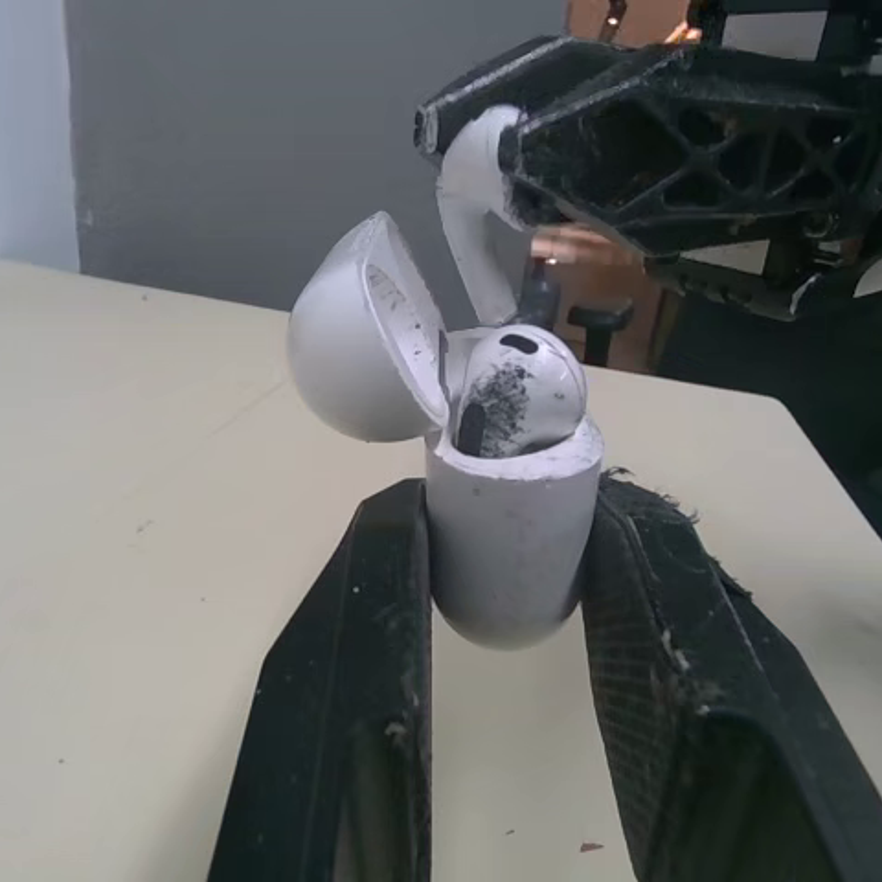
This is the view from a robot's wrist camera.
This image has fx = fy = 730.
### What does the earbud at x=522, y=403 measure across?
1.3 centimeters

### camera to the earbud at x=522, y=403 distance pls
7.7 centimeters

